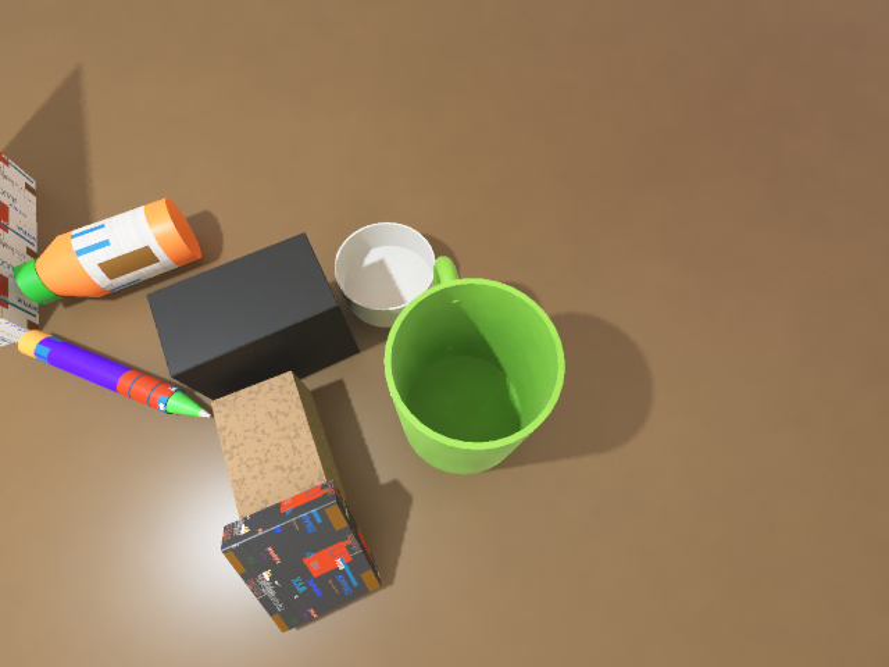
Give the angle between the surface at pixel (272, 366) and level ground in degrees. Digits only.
90
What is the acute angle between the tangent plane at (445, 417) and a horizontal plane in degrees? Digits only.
0
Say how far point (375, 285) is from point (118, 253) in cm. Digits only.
17.4
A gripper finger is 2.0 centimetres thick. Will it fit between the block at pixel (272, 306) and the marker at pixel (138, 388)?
no
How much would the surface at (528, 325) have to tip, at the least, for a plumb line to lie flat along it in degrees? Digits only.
0
